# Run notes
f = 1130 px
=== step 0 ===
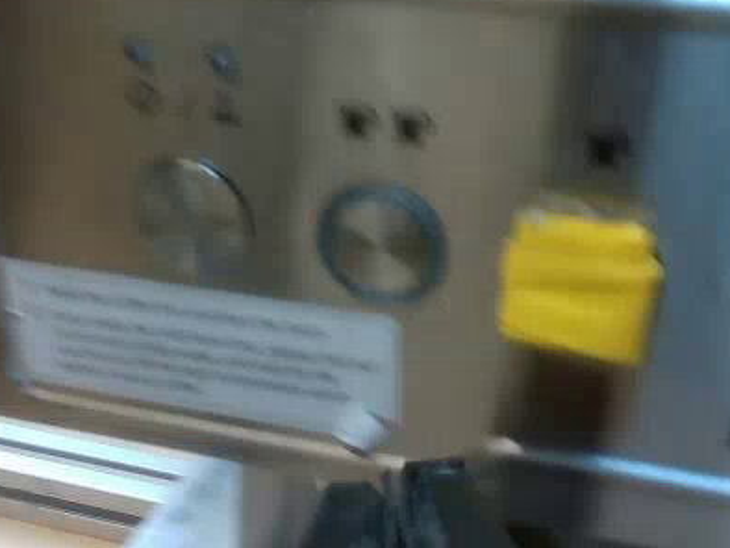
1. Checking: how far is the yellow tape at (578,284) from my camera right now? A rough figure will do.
15cm
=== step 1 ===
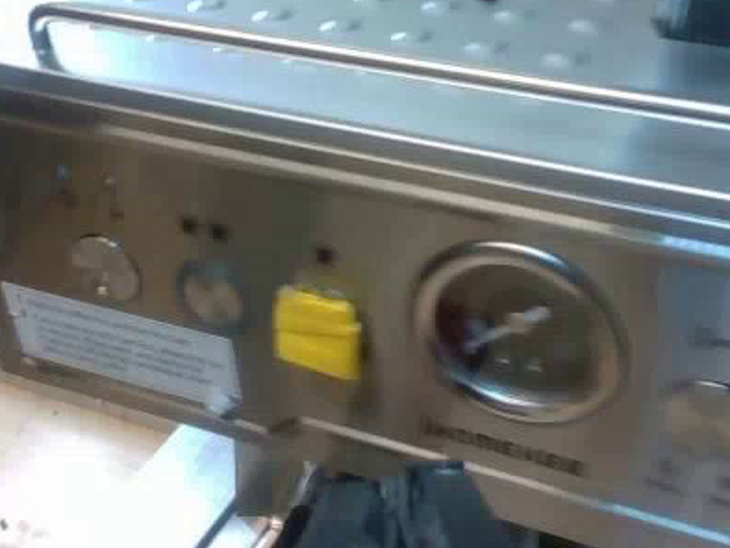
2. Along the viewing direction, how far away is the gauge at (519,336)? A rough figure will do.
24cm
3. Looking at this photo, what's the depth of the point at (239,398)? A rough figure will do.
29cm
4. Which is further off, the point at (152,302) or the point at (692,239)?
The point at (152,302)
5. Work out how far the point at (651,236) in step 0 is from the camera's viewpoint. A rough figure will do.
15cm
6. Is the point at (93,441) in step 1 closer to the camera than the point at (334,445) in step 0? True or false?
False
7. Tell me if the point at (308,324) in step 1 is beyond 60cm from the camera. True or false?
False
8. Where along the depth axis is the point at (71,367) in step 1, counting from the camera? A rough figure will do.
31cm
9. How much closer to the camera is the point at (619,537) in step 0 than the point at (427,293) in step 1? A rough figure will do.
6cm
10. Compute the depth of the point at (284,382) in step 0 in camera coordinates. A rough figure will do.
19cm
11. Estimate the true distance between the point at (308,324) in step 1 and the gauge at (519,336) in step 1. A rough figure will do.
5cm
